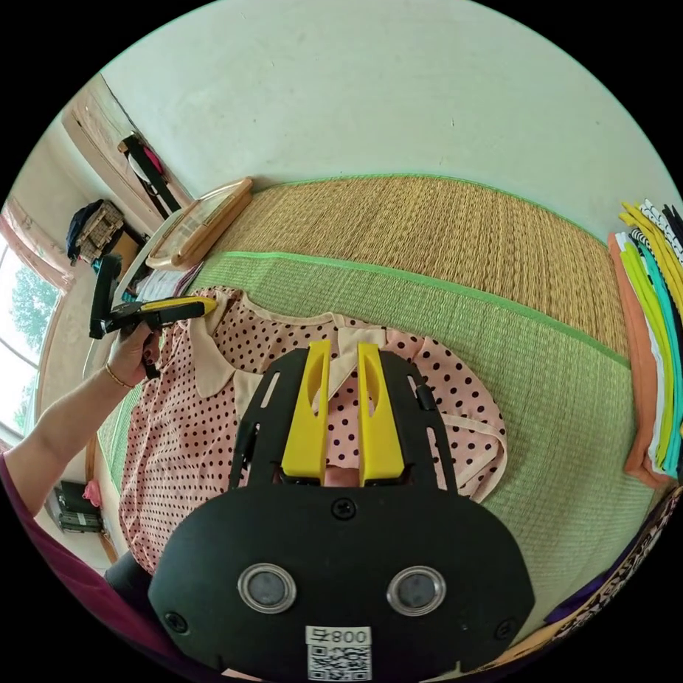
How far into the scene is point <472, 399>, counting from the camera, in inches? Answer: 7.1 inches, roughly.
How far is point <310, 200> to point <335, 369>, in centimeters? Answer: Around 41.5 centimeters.
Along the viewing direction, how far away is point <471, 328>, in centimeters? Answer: Approximately 21.6 centimeters.
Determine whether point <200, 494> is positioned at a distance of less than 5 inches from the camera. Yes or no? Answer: No
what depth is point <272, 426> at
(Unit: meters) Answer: It's roughly 0.070 meters from the lens.
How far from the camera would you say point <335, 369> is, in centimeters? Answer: The depth is 23.3 centimeters.
